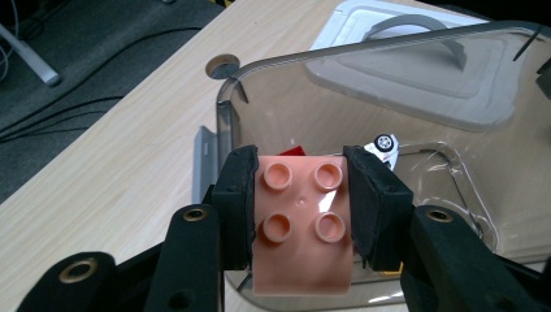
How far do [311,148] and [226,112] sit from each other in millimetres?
146

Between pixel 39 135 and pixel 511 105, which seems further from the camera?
pixel 39 135

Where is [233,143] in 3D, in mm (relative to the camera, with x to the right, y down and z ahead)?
(-27, -8, 179)

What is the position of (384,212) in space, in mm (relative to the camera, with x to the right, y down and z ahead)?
(28, 15, 74)

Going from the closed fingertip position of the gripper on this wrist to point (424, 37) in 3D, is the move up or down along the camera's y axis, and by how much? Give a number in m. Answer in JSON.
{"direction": "up", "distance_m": 0.093}

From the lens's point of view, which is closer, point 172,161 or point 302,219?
point 302,219

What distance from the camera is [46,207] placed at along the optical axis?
1.050 feet

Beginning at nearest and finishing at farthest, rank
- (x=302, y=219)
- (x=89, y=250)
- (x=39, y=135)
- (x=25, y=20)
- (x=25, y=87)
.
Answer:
(x=302, y=219) < (x=89, y=250) < (x=39, y=135) < (x=25, y=87) < (x=25, y=20)

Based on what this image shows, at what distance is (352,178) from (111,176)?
322 millimetres

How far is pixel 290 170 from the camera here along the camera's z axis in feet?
0.32

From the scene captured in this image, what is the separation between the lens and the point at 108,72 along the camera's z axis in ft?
4.49

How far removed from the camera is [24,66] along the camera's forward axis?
145.9cm

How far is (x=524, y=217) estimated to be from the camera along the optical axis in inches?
10.03

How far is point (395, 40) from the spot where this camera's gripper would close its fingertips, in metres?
0.15

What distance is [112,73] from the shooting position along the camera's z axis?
1363 mm

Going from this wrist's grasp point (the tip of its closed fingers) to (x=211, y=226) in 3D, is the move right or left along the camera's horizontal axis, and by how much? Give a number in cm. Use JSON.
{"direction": "left", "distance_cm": 2.5}

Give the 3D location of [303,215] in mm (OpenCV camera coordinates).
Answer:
(9, 20, 94)

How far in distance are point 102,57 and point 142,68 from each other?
0.26 m

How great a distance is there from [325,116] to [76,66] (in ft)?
5.17

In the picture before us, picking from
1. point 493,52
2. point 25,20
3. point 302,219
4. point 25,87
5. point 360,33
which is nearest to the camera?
point 302,219

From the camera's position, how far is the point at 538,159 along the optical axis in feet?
0.91

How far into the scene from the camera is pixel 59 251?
292mm

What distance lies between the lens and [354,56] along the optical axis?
0.666ft

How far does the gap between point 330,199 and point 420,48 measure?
0.552 ft

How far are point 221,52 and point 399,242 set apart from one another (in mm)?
392

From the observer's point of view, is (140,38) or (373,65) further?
(140,38)

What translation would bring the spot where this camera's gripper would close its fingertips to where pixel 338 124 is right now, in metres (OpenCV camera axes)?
(0.063, -0.044, 0.213)
